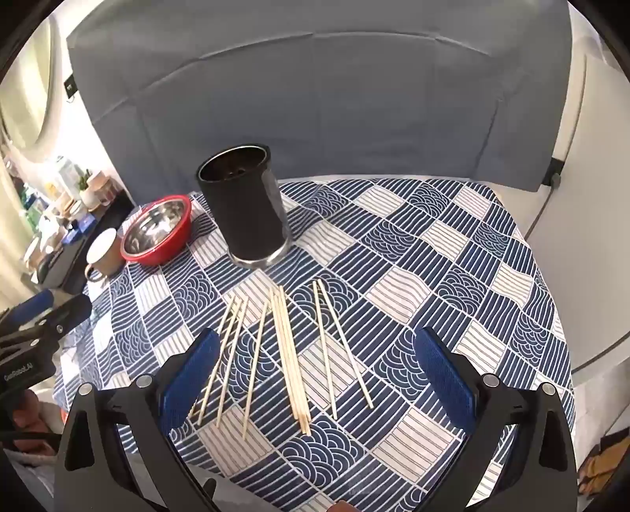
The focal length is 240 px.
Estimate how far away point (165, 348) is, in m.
0.30
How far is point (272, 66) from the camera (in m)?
0.32
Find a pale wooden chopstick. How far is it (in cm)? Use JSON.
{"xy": [357, 374], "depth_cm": 26.4}
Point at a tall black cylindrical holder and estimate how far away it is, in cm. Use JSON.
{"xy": [237, 182], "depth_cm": 27.0}
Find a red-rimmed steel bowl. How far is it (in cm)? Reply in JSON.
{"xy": [160, 232], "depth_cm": 44.9}
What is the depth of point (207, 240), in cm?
44.0
